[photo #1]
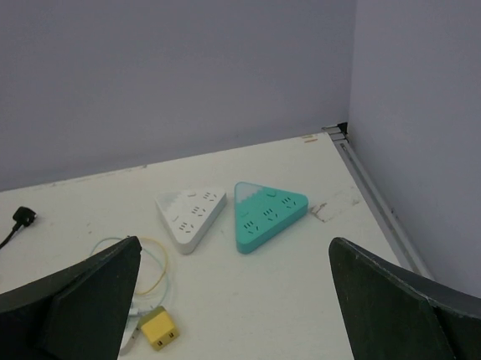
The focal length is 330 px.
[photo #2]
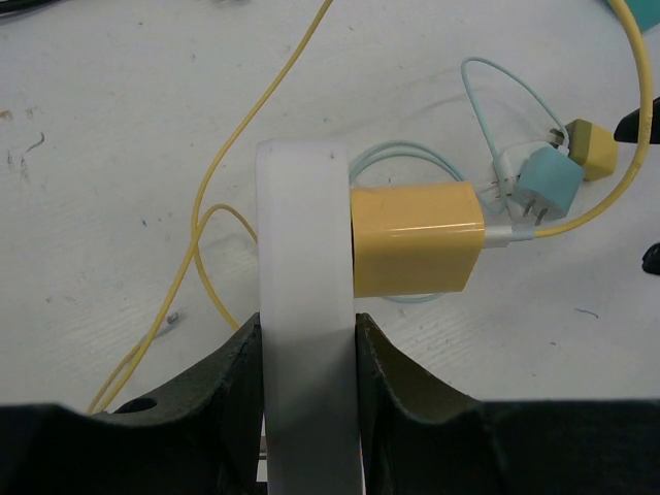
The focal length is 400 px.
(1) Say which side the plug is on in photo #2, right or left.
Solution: right
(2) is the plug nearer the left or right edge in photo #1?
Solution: left
